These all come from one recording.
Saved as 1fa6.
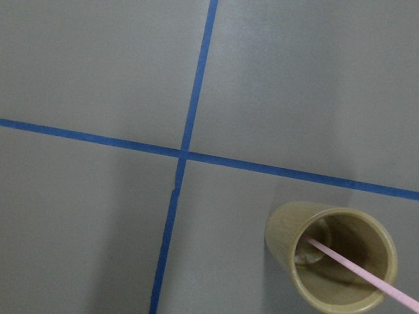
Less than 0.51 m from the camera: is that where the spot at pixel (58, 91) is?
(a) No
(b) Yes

b

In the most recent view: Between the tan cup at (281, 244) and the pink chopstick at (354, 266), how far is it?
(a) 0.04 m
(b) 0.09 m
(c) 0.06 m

c

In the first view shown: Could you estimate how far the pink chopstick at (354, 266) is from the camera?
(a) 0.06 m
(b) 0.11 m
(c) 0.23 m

c

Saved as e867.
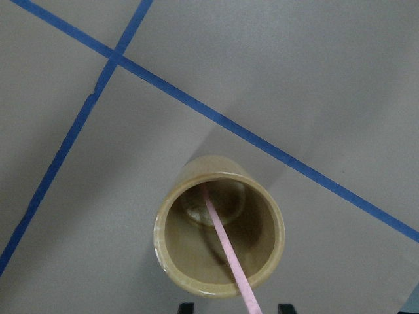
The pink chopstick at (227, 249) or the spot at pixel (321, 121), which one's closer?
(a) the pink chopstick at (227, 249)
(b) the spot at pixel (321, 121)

a

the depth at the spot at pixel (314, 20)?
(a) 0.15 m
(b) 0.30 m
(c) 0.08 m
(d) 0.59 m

b

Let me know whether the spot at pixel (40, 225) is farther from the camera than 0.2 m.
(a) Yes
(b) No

a

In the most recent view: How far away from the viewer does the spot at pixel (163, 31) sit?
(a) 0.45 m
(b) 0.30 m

b

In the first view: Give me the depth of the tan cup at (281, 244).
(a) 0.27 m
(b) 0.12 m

a

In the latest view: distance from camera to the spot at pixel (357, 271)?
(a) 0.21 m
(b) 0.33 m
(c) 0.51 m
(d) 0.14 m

b

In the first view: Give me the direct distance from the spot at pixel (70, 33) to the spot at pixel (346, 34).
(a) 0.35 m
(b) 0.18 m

a

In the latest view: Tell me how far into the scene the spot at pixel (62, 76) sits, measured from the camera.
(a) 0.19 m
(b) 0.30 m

b

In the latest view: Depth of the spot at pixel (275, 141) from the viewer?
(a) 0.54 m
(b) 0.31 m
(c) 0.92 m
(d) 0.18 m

b

